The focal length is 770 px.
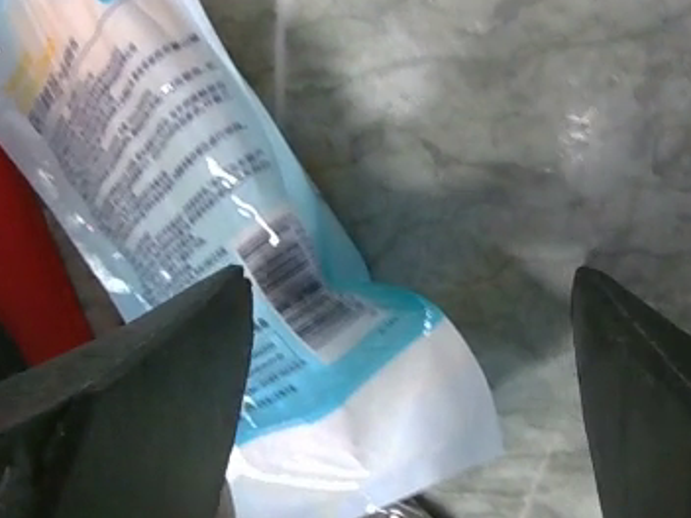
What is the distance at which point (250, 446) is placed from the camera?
17.4 centimetres

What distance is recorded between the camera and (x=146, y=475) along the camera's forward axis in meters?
0.100

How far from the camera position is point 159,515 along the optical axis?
10.4 centimetres

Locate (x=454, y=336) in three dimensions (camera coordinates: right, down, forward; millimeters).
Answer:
(22, 15, 152)

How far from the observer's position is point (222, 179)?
0.154m

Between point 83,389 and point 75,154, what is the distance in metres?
0.101

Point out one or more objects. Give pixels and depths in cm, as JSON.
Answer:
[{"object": "blue-white packet", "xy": [152, 173], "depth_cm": 16.3}]

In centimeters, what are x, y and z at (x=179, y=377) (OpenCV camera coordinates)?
(-2.2, 1.6, 11.0)

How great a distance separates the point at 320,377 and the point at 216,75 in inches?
2.49

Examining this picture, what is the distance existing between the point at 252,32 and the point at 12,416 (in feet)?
0.328

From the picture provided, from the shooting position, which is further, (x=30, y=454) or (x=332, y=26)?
(x=332, y=26)

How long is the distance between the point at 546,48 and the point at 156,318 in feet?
0.253

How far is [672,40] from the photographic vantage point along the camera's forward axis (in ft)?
0.381

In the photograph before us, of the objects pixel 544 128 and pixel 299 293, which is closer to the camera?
pixel 544 128

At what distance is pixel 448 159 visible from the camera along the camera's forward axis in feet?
0.490

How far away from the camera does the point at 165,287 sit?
0.174m

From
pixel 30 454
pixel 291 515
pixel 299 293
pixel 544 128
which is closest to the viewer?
pixel 30 454

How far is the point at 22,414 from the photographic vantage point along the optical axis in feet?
0.270
